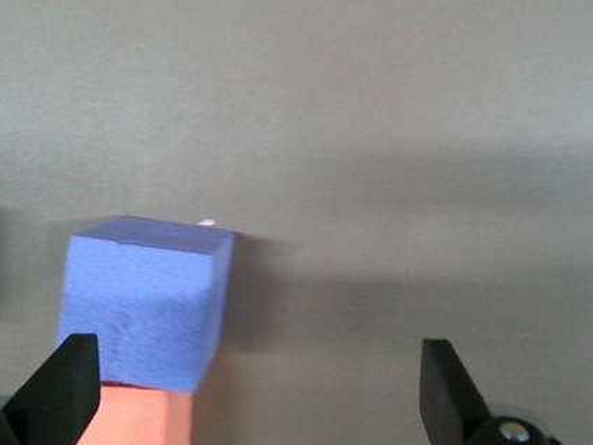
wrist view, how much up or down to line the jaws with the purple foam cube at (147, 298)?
0.1 cm up.
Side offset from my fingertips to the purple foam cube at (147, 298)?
5.0 cm left.
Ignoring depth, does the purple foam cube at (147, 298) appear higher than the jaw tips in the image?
Yes.
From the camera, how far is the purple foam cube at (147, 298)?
22.1 cm.
